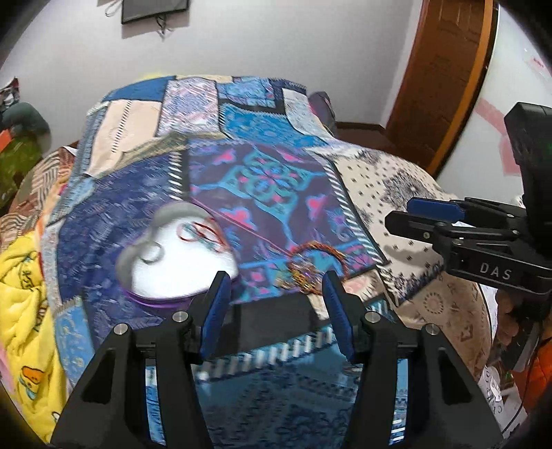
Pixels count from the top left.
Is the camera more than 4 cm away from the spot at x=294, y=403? yes
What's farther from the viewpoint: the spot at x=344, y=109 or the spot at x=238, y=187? the spot at x=344, y=109
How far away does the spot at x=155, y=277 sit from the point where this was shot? about 14.1 cm
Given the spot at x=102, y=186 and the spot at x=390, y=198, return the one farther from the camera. the spot at x=390, y=198
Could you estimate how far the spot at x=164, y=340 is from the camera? about 5.9 cm
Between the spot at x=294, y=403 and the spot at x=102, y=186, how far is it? about 31.0 cm
